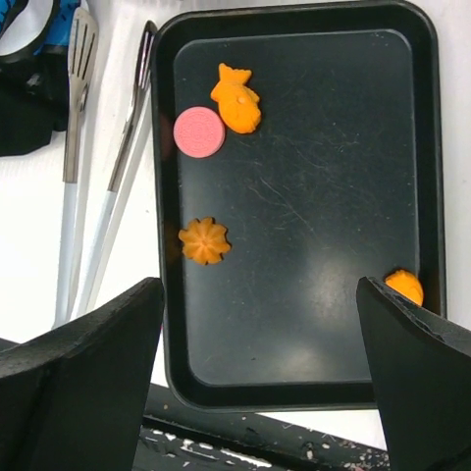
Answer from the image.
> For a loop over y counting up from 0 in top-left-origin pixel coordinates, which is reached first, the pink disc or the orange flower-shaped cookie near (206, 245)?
the pink disc
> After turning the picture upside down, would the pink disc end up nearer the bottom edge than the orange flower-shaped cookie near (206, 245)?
yes
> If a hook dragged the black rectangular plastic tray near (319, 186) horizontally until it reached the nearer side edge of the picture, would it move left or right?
right
